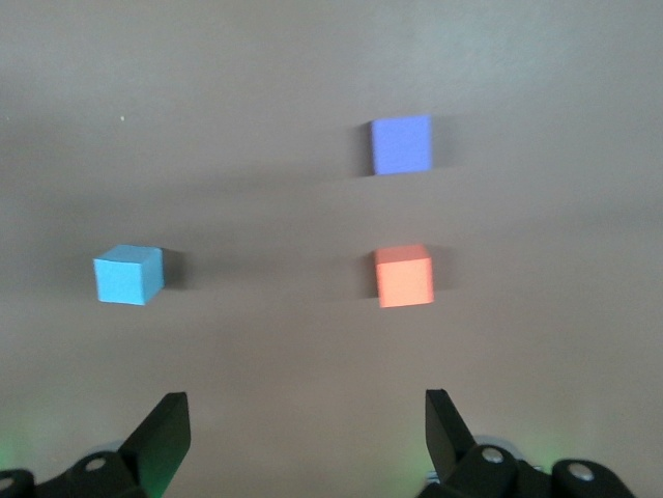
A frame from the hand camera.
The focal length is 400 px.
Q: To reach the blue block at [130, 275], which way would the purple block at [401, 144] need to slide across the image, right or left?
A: Left
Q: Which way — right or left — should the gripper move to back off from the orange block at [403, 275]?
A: Left
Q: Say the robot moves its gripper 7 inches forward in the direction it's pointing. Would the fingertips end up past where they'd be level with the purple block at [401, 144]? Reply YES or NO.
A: NO
